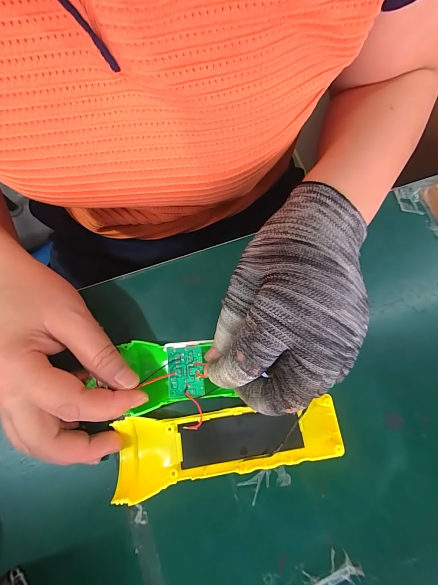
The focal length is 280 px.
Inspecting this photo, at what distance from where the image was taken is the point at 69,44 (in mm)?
151

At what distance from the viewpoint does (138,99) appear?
0.169 meters

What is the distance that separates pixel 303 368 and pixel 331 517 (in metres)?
0.141

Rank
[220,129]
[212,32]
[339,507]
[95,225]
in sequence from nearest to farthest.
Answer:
[212,32] → [220,129] → [339,507] → [95,225]

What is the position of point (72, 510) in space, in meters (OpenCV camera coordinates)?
(-0.109, 0.162, 0.208)

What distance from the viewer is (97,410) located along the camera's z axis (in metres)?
0.174

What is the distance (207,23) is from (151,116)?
0.056 m

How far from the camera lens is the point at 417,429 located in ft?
0.719

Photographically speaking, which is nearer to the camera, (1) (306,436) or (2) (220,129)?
(2) (220,129)

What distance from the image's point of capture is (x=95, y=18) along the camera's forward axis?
13.8cm

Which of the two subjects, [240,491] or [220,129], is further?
[240,491]

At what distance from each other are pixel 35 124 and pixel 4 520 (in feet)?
0.903

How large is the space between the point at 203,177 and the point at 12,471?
266 millimetres

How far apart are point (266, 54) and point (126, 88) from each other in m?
0.082

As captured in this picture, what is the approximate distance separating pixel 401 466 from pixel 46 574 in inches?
10.51

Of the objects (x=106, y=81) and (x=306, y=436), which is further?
(x=306, y=436)

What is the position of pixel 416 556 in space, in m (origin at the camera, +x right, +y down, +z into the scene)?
(0.136, 0.181, 0.192)

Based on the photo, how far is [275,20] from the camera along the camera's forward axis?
143mm

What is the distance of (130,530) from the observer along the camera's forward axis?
0.202m

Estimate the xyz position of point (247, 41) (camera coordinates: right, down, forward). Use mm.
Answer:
(15, -133, 148)

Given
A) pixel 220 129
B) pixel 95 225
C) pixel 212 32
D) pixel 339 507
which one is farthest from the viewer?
pixel 95 225

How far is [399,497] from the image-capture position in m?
0.203

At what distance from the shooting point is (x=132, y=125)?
17.8 cm
